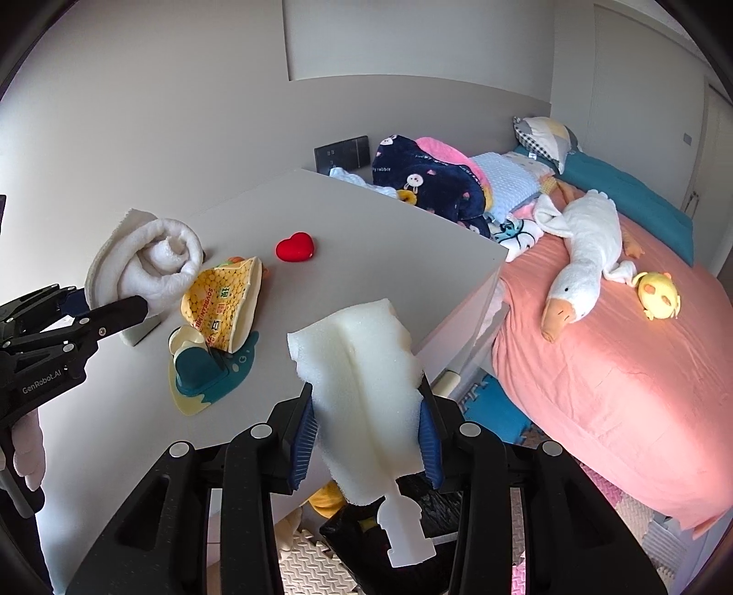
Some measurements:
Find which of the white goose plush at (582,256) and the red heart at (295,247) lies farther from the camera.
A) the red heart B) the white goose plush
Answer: B
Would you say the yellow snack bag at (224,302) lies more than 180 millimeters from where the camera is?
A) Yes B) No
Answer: A
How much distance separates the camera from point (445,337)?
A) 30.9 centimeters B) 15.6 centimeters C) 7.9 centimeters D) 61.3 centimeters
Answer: A
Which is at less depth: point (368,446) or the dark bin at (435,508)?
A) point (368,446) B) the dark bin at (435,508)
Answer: A
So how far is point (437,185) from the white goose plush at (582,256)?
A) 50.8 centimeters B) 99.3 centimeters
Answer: A
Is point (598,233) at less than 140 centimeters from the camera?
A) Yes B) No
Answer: A
